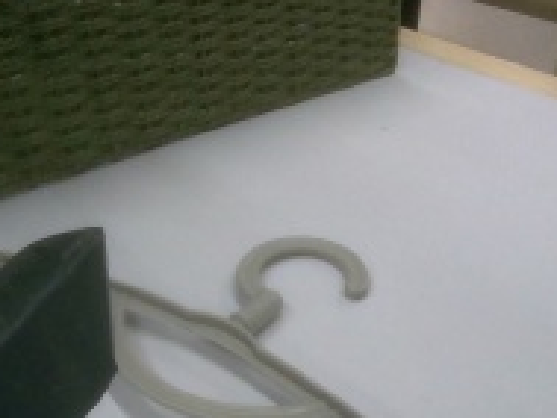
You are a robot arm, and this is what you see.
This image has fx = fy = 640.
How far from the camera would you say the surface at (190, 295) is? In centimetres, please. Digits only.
31.2
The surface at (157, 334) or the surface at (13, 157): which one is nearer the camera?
surface at (157, 334)
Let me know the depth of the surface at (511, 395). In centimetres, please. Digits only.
25.4
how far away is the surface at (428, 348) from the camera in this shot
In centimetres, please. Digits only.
27.7
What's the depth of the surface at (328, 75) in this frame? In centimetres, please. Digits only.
50.9
